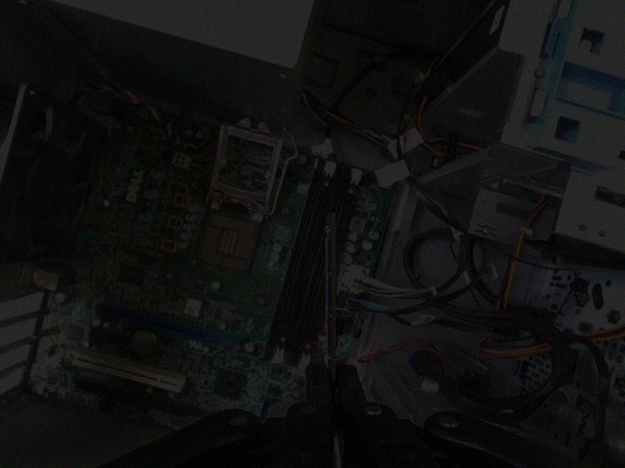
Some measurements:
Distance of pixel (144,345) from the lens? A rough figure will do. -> 13 in
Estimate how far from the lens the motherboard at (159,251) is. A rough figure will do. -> 14 in
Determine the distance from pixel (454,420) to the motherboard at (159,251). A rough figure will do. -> 11 in
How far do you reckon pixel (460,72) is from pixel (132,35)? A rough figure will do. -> 8 in
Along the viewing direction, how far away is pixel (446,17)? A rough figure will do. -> 12 in
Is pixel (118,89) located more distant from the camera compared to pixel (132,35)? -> Yes
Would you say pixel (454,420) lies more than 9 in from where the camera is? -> No
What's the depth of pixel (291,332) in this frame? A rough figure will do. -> 14 in
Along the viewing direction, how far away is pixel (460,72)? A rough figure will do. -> 11 in
